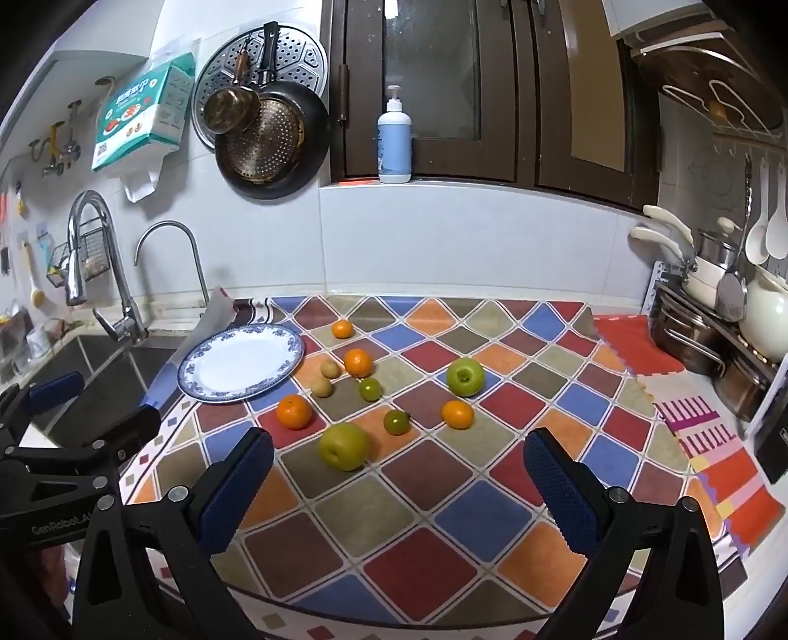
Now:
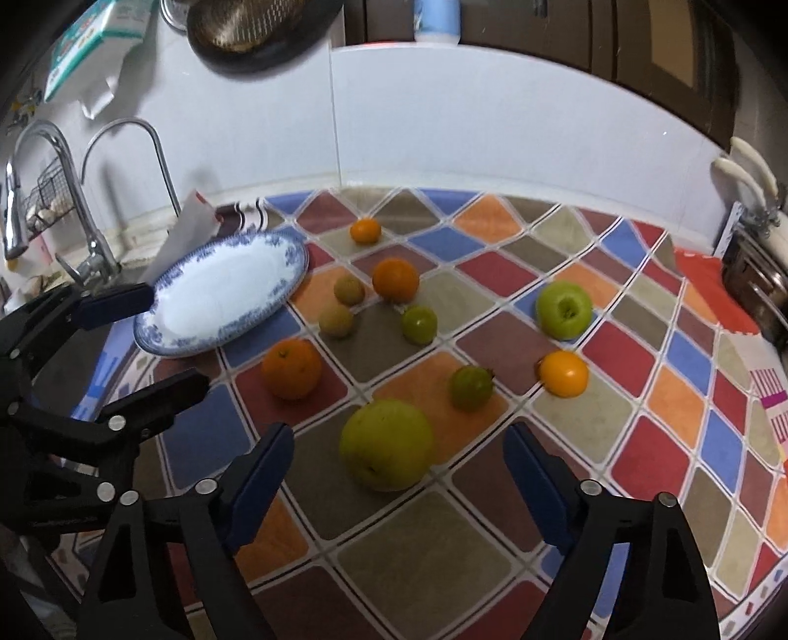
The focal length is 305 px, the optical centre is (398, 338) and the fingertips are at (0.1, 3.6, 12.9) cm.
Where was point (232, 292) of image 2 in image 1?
[251, 365]
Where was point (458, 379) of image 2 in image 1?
[387, 417]
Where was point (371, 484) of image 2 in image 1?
[333, 464]
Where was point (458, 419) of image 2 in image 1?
[388, 440]
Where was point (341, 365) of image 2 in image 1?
[323, 412]
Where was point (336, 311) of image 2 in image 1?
[321, 382]
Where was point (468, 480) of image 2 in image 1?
[391, 470]
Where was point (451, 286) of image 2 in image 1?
[396, 367]
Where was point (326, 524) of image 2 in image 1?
[309, 490]
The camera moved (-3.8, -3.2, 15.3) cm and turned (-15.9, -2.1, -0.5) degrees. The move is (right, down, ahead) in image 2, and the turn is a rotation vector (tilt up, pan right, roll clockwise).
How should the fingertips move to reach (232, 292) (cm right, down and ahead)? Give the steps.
Match in image 1: (251, 365)
Lens distortion: large, but it mostly cancels out here
Without the rotation = (251, 365) rotated by (15.9, 2.1, 0.5) degrees = (263, 279)
Disparity in x = 263 − 232 = 31 px
Pixels from centre = 263 − 398 = -135 px
Depth = (focal length × move right − pixels from centre × move ahead) ÷ disparity = (305 × (-3.8) − (-135) × 15.3) ÷ 31 = (-1159 − (-2065.5)) ÷ 31 = 906.5 ÷ 31 = 29.2 cm
Right of the camera ≈ -17.9 cm
Down from the camera ≈ -5.1 cm
From the fingertips = (right, down, depth) − fingertips = (-17.9, -5.1, 29.2) − (0.1, 3.6, 12.9) = (-18.0, -8.7, 16.3) cm
Is that point where the fingertips would close? no
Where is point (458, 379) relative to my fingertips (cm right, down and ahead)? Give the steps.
Match in image 1: (387, 417)
Lens distortion: small
Without the rotation = (387, 417) rotated by (15.9, 2.1, 0.5) degrees = (398, 331)
Disparity in x = 398 − 458 = -60 px
Pixels from centre = 398 − 398 = 0 px
Depth = (focal length × move right − pixels from centre × move ahead) ÷ disparity = (305 × (-3.8) − 0 × 15.3) ÷ (-60) = (-1159 − 0) ÷ (-60) = -1159 ÷ (-60) = 19.3 cm
Right of the camera = (x − centre x) × depth ÷ focal length = (458 − 398) × 19.3 ÷ 305 = 3.8 cm
Down from the camera = (y − centre y) × depth ÷ focal length = (379 − 338) × 19.3 ÷ 305 = 2.6 cm
From the fingertips = (right, down, depth) − fingertips = (3.8, 2.6, 19.3) − (0.1, 3.6, 12.9) = (3.7, -1.0, 6.4) cm
Is that point where the fingertips would close? no
